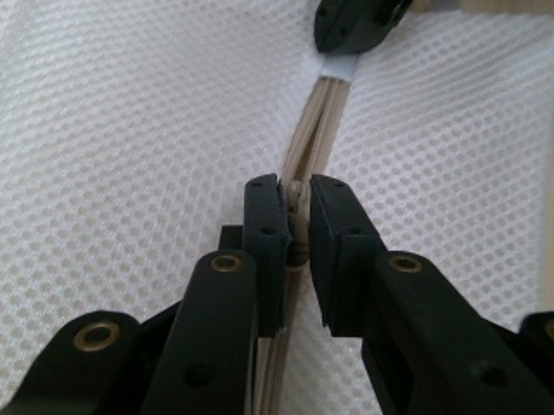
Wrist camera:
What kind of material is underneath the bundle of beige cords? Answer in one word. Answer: Mesh
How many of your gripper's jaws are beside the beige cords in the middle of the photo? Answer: There are two jaws beside the cords.
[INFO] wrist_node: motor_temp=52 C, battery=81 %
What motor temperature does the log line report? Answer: 52 C
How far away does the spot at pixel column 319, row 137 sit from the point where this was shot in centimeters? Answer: 13.3 centimeters.
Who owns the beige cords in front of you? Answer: I can't tell from the photo who owns the cords.
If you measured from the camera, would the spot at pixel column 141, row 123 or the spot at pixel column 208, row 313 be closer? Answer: The spot at pixel column 208, row 313.
